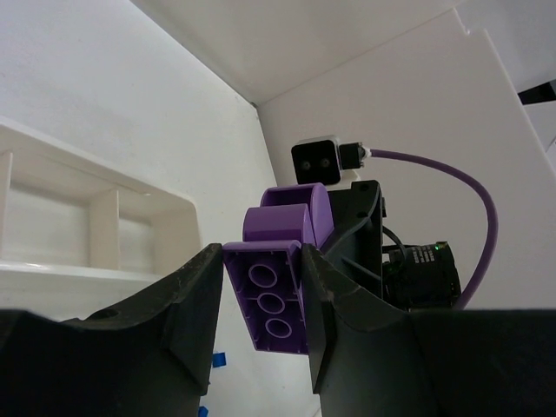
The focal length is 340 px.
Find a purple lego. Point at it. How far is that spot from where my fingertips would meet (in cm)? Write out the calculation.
Where the fingertips would meet: pixel (266, 250), depth ~ 14.9 cm
Purple lego: pixel (292, 217), depth ~ 16.6 cm
Ahead = object depth - fingertip depth = 16.6 - 14.9 = 1.7 cm
Right of the fingertips ~ 1.2 cm
Down from the fingertips ~ -1.4 cm
Straight-line distance = sqrt(ahead**2 + right**2 + down**2) = sqrt(1.7**2 + 1.2**2 + (-1.4)**2) = 2.5 cm
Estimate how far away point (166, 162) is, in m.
0.455
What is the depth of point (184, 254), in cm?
35.8
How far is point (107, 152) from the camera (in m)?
0.365
